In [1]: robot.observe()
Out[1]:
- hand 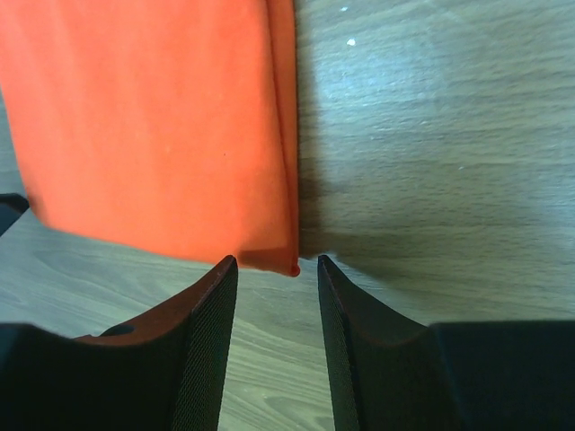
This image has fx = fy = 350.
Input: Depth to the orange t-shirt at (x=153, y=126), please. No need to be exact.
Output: 17 cm
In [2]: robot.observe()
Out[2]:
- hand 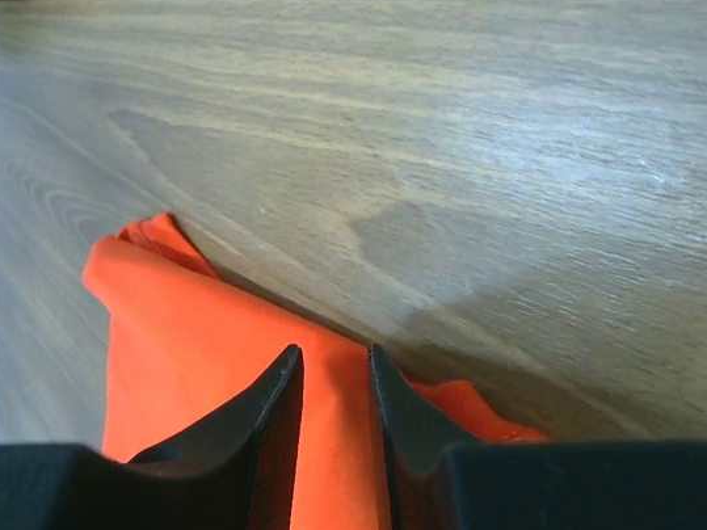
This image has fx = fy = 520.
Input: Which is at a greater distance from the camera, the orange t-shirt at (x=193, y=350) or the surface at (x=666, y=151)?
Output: the orange t-shirt at (x=193, y=350)
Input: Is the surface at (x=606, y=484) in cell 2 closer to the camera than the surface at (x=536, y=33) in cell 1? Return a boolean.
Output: true
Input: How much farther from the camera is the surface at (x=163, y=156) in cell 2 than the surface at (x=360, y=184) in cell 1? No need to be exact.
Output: 11 cm
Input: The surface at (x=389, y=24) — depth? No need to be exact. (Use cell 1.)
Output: 12 cm
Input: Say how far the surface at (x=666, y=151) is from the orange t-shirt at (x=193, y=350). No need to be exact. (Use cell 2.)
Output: 18 cm
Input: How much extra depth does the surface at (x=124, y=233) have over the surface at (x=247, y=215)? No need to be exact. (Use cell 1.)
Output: 5 cm
